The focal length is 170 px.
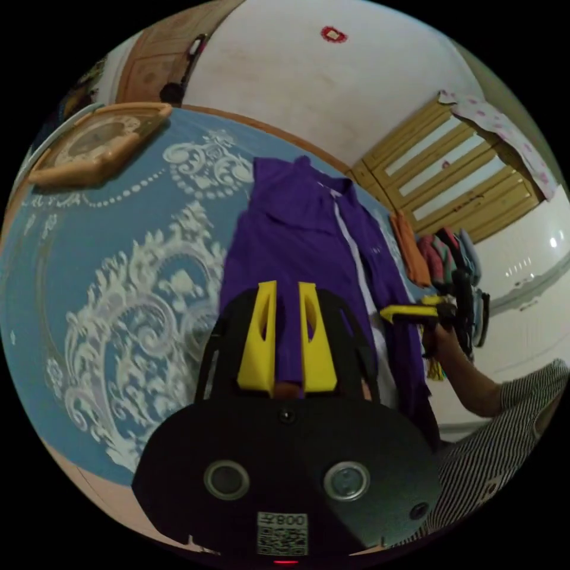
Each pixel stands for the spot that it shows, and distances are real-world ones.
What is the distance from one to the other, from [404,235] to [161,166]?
999 millimetres

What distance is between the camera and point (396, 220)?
75.3cm

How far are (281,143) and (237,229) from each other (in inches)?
18.69

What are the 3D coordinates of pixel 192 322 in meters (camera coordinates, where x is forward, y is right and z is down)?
(0.198, -0.129, 0.043)

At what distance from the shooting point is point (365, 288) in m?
0.425

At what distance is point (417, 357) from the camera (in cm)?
42.5

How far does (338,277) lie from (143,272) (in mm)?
366

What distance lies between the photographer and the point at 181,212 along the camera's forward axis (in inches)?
9.11

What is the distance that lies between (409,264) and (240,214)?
0.766 metres

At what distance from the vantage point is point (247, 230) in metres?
0.289

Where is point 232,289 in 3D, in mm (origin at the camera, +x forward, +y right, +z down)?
(241, -85, -2)

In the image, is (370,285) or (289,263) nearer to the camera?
(289,263)

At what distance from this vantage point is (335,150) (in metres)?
1.773

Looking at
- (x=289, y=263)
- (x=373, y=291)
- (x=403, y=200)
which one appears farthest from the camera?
(x=403, y=200)

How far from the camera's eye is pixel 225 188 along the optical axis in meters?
0.295

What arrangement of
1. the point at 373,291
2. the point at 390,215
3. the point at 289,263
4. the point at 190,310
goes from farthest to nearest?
the point at 390,215 > the point at 373,291 > the point at 289,263 > the point at 190,310

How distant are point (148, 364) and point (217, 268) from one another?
0.168 metres

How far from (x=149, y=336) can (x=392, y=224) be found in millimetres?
1035

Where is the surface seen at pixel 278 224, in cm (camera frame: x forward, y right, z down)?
(33.1, -2.3, -13.9)

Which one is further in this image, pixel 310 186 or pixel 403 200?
pixel 403 200

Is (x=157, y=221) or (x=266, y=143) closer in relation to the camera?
(x=157, y=221)

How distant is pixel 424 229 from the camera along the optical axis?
1291 mm

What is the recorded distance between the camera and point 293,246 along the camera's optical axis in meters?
0.331
